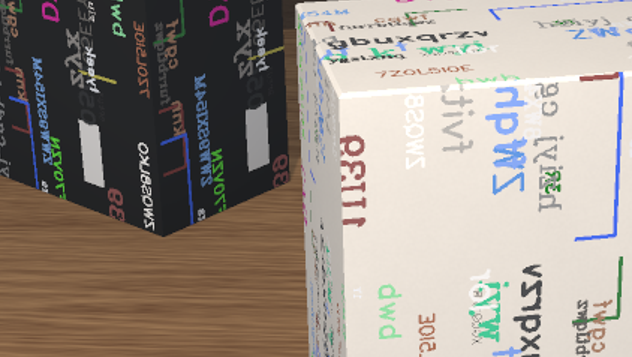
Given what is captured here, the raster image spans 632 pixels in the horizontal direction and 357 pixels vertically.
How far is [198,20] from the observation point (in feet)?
1.64

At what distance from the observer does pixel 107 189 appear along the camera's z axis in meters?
0.52

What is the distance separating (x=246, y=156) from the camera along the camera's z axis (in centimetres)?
53.1

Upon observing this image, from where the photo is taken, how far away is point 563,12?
32.0cm

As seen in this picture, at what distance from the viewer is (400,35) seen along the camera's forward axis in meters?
0.31

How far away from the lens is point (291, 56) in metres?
0.69

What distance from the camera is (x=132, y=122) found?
19.79 inches

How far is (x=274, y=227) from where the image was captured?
0.52 meters

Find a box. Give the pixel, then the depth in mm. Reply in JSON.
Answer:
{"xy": [511, 266], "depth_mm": 294}
